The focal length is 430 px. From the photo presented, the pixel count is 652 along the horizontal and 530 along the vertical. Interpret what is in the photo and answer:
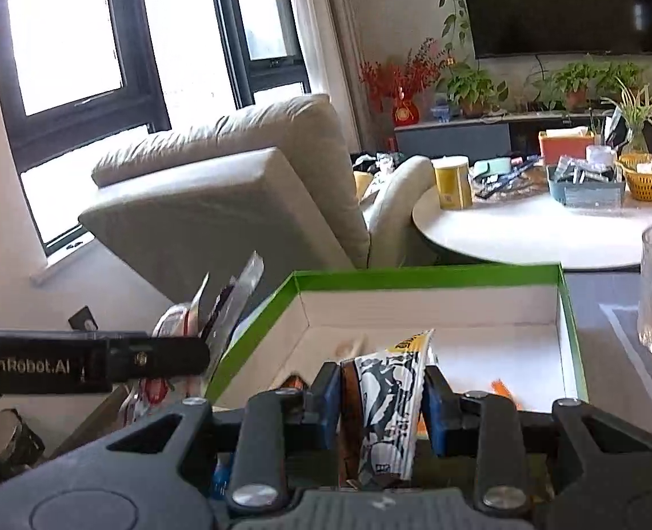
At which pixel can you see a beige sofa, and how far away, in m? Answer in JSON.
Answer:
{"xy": [228, 200], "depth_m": 0.635}

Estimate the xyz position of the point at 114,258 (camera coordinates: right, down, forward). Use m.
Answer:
(-0.674, -0.024, 1.227)

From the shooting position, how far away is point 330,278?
1.407 feet

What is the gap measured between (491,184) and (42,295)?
1230 mm

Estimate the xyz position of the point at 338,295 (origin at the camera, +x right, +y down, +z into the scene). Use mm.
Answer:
(13, 31, 432)

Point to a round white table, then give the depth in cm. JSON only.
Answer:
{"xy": [559, 229], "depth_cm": 72.4}

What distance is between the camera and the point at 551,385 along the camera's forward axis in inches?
11.55

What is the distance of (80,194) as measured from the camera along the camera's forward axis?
4.001ft

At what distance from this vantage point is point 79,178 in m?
1.207

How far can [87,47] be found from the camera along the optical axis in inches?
45.80

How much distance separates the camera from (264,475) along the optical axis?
2.46 inches

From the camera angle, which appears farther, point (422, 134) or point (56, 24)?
point (422, 134)

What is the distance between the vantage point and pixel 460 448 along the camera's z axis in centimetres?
8.7

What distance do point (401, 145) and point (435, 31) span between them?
718mm

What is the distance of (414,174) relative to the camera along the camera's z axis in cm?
103.7

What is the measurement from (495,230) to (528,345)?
1.655 ft

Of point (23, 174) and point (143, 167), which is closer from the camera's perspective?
point (143, 167)

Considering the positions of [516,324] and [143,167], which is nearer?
[516,324]

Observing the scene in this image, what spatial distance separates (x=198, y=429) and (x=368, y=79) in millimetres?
2539
